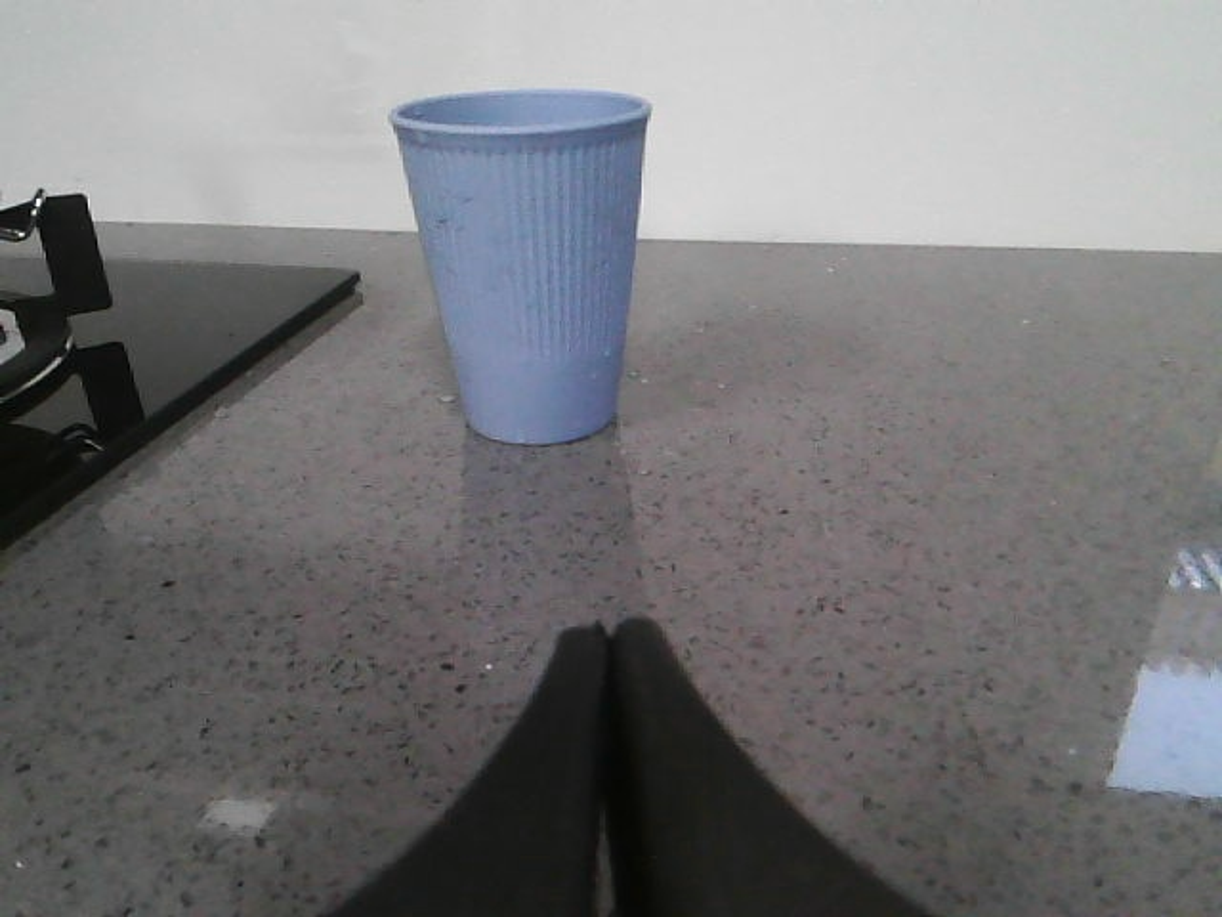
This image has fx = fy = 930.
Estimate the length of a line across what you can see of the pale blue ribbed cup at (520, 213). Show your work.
Actual size ≈ 12.4 cm
Endpoints: (520, 90), (520, 442)
Size in the image = 442 − 90 = 352 px
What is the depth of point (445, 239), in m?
0.287
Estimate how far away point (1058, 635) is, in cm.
23.0
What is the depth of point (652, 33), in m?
0.507
